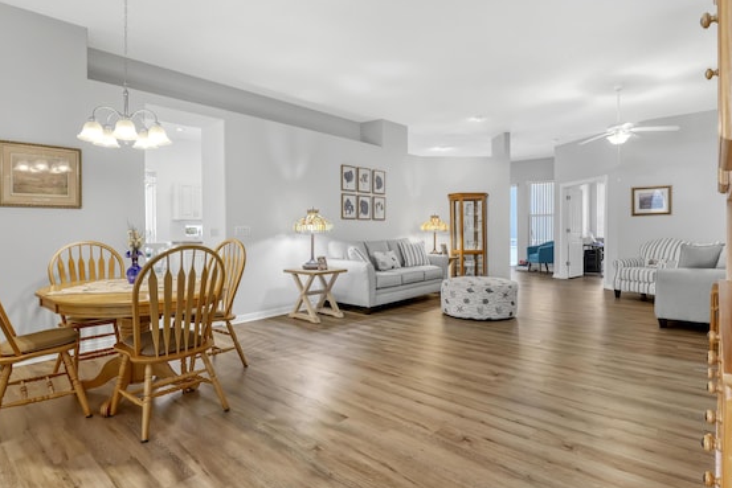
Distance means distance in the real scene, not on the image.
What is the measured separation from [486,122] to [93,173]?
607 centimetres

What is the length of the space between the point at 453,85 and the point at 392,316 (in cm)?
309

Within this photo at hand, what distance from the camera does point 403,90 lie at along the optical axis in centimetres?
558

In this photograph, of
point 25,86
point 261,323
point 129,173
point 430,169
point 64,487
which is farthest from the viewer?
point 430,169

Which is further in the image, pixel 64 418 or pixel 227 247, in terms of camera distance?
pixel 227 247

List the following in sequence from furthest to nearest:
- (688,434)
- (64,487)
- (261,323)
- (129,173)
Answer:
1. (261,323)
2. (129,173)
3. (688,434)
4. (64,487)

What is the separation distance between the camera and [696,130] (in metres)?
7.03

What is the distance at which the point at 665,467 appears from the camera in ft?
6.55

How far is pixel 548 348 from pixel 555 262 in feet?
21.0

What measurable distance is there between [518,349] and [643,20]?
314 centimetres

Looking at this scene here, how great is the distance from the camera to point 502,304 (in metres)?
5.14

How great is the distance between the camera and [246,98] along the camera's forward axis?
542 cm

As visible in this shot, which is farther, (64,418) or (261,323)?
(261,323)

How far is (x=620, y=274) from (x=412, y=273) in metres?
3.39

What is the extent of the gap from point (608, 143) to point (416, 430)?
7737mm

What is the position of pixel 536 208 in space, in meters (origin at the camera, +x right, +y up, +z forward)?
(4.67, 0.99, 11.61)

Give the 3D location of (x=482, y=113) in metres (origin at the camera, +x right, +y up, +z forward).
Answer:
(1.87, 2.12, 6.77)

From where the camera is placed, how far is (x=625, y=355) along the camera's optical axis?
12.3 ft

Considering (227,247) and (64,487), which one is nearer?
(64,487)

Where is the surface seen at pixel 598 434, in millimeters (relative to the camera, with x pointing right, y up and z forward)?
(1241, -1017, 2305)

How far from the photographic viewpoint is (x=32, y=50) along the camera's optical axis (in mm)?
3407

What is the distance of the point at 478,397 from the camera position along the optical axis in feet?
9.08

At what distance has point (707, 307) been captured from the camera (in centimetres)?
455
